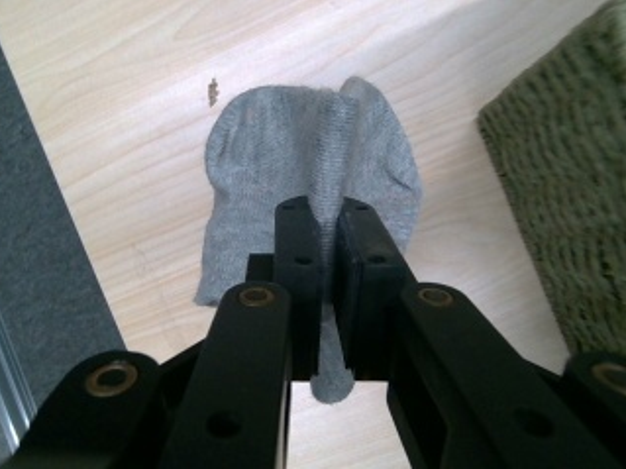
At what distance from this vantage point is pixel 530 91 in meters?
0.174

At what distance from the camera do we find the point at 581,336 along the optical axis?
221mm

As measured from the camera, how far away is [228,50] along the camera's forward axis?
0.803 ft

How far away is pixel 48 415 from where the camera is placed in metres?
0.051

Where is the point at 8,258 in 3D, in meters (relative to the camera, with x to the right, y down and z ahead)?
(-0.691, 0.054, 0.928)

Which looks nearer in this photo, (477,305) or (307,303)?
(307,303)

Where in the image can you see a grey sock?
(309,156)

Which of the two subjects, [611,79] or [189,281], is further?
[189,281]

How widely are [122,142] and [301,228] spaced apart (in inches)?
7.65

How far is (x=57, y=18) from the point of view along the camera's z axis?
0.250m

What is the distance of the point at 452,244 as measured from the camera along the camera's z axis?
0.796 ft

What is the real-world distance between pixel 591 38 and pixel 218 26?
0.190m

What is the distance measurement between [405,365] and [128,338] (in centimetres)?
22.3

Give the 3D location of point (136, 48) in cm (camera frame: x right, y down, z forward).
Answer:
(-10.5, -11.1, 24.8)

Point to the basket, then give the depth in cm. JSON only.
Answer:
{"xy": [581, 193], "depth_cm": 17.0}

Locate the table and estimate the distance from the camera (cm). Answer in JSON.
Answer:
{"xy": [130, 114], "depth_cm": 25.0}

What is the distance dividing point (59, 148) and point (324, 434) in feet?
0.777

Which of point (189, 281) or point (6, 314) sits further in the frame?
point (6, 314)

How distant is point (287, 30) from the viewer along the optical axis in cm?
24.3

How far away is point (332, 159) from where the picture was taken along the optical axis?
11.1 cm
